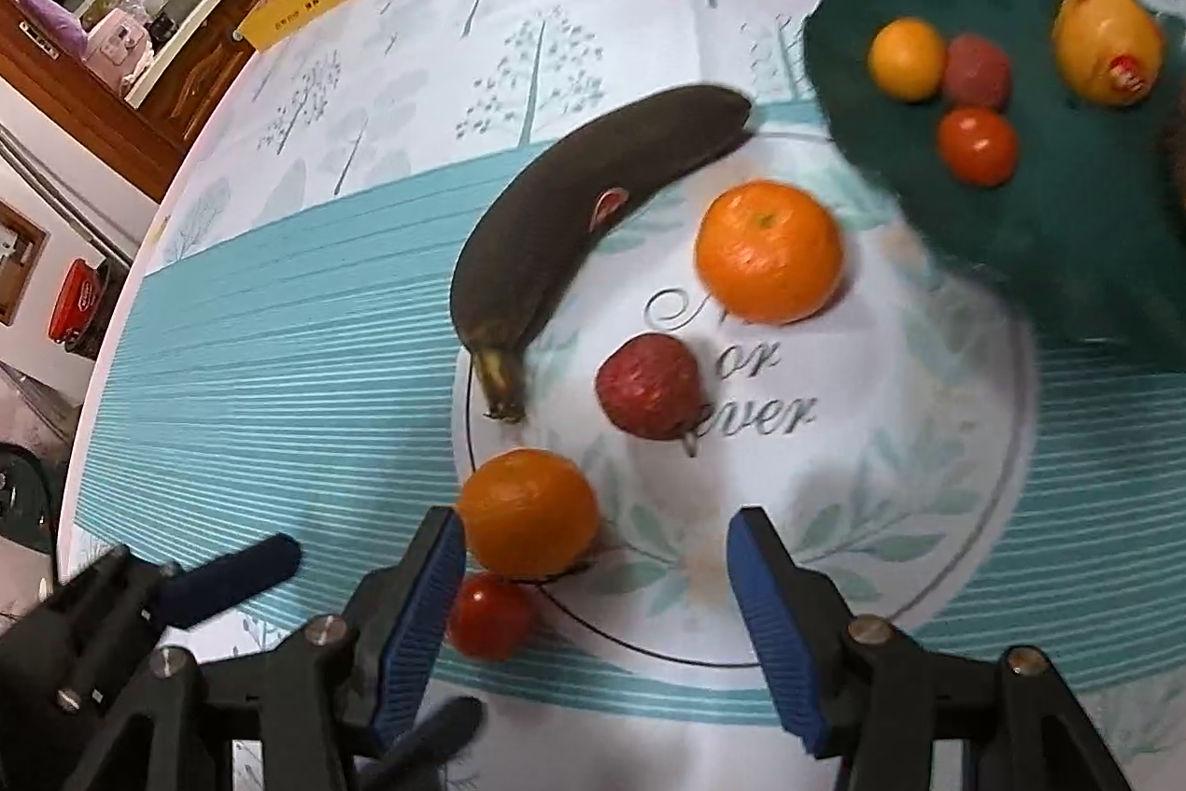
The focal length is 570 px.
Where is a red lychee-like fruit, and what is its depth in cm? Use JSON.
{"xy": [650, 386], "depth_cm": 15.7}
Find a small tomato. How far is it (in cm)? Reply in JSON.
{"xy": [492, 614], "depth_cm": 15.1}
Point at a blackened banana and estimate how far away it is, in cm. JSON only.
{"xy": [585, 204], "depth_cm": 19.9}
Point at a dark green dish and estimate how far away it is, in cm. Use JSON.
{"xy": [1060, 250], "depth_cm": 14.4}
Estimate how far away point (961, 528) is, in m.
0.134
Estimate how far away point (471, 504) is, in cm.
15.5
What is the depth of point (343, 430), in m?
0.227
